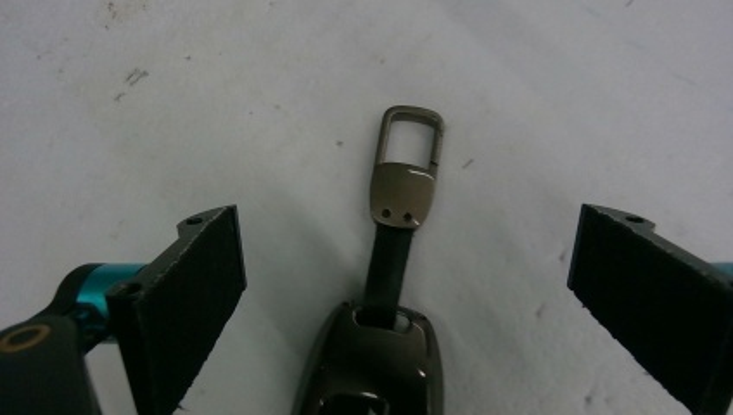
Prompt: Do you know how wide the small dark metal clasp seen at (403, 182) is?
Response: 0.019 metres

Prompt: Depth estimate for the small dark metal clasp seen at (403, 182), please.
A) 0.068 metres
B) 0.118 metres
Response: B

